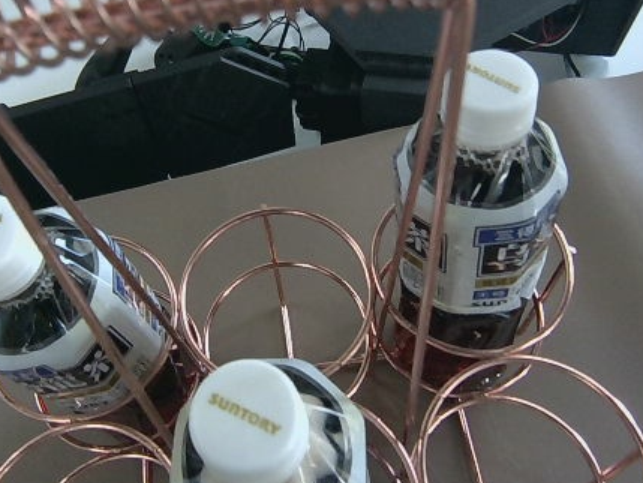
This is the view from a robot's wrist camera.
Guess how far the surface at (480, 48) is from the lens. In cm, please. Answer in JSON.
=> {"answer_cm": 48.0}
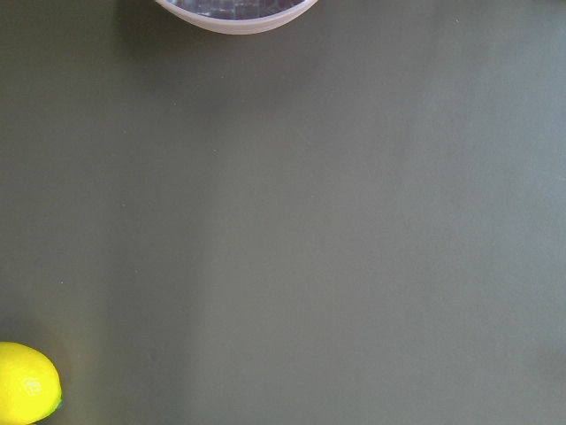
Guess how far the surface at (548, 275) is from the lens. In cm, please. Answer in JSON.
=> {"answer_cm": 41.8}
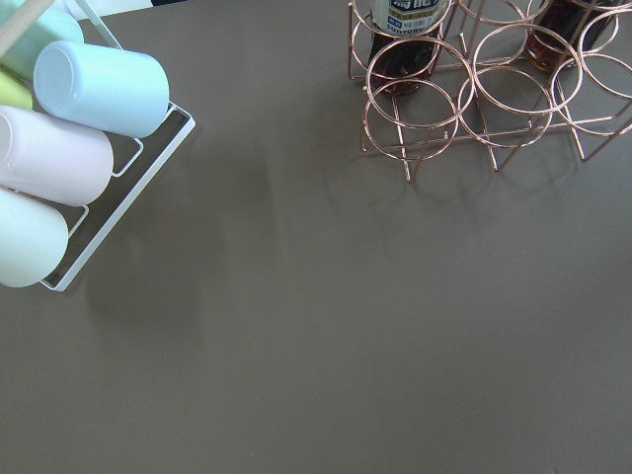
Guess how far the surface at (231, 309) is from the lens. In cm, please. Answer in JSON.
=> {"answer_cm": 45.2}
